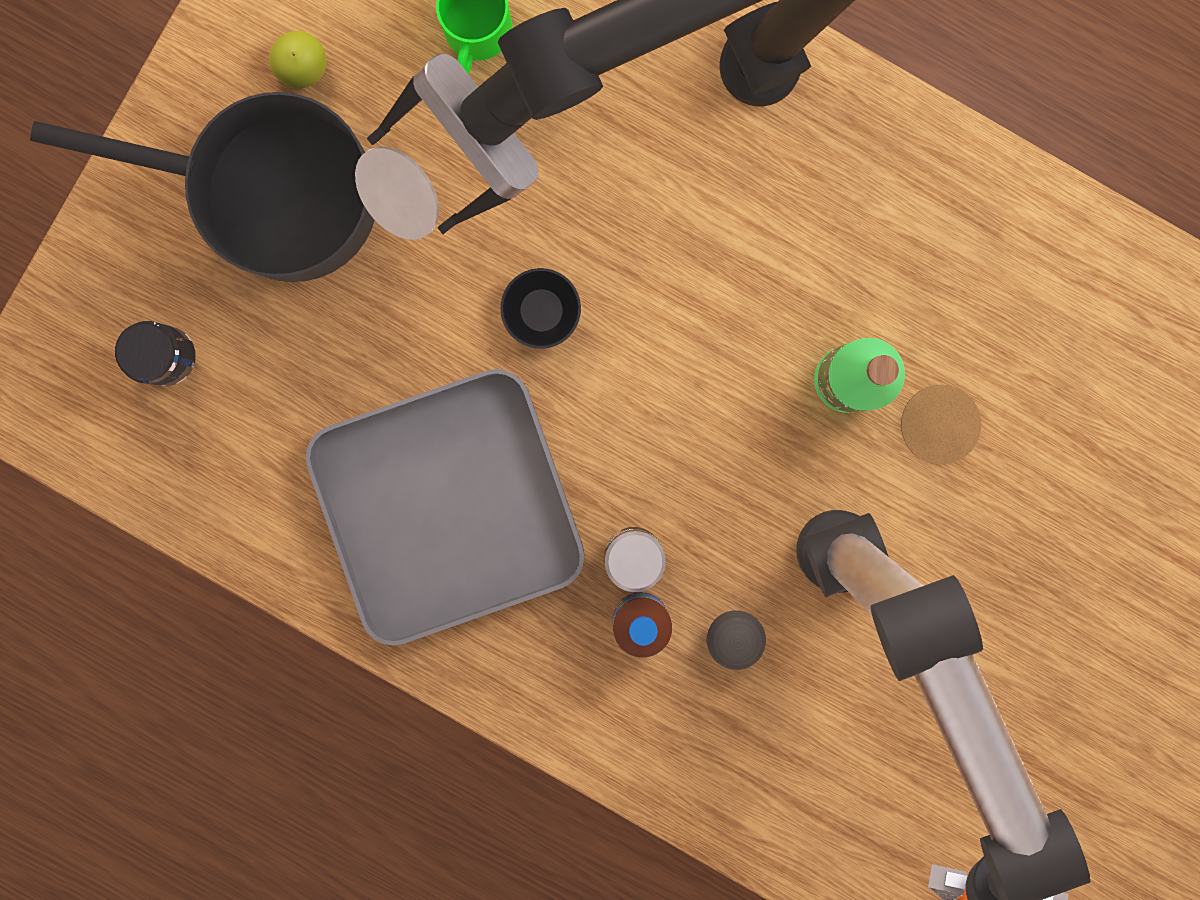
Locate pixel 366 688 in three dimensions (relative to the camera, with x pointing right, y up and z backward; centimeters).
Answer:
(-36.1, -36.8, -318.3)

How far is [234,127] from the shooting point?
2.31m

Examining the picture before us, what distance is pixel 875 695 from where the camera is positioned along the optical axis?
2346 mm

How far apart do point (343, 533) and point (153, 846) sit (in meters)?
1.06

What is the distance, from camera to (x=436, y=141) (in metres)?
2.34

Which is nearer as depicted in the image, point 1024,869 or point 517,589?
point 1024,869

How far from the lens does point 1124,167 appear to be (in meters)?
3.18

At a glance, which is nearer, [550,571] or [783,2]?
[783,2]

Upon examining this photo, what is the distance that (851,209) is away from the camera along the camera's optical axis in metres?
2.34

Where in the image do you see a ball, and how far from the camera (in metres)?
(736, 640), 2.279 metres

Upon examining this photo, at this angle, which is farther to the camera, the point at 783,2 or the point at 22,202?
the point at 22,202

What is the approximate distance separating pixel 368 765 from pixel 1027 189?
1.43m

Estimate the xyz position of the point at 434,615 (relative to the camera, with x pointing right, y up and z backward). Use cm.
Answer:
(-18.8, -18.8, -234.3)

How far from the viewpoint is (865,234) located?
7.692ft

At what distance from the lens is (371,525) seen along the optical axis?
7.686 ft

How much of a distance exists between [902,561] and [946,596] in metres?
0.59

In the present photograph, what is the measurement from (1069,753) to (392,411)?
864mm

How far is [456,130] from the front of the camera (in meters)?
1.93

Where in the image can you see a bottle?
(860, 376)
